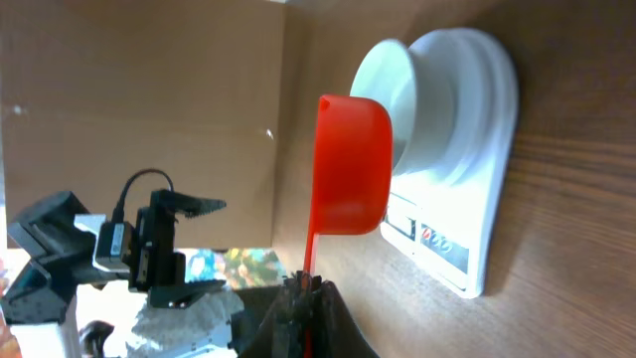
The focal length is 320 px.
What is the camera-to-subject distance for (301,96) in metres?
0.818

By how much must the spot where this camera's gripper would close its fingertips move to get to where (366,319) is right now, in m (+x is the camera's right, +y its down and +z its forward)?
(0.074, 0.169, 0.370)

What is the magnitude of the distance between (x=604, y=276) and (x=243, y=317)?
1.681 ft

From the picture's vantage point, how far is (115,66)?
3.041 ft

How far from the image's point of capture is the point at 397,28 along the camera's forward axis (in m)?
0.405

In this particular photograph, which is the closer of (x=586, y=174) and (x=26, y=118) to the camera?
(x=586, y=174)

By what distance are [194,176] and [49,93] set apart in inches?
17.60

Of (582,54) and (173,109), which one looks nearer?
(582,54)

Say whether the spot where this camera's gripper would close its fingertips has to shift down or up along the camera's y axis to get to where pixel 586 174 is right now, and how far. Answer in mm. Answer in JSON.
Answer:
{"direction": "up", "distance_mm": 37}

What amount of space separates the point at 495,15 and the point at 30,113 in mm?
1129

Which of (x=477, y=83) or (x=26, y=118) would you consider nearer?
(x=477, y=83)

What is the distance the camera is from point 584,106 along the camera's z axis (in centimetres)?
20.1

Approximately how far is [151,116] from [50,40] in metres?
0.315

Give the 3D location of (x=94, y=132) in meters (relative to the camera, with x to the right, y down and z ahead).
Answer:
(-0.648, -0.134, 0.940)

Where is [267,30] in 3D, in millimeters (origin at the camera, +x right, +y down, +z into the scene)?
(-152, -473, 1027)

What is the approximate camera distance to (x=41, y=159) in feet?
2.990

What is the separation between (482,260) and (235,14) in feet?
3.315

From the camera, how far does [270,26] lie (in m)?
1.028

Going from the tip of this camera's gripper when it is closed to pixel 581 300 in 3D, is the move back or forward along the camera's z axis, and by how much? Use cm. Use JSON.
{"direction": "forward", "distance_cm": 10.4}

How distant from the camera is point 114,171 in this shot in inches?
38.27

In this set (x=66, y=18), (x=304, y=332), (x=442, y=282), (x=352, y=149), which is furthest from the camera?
(x=66, y=18)

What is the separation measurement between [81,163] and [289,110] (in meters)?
0.632

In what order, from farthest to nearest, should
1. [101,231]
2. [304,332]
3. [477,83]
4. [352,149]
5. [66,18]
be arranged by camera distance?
[66,18]
[101,231]
[477,83]
[352,149]
[304,332]

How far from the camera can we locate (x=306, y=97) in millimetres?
779

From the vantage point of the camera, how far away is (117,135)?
0.958 meters

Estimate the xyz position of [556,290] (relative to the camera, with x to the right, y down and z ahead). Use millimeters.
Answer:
(161, 75, 213)

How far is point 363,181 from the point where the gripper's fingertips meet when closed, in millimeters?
39
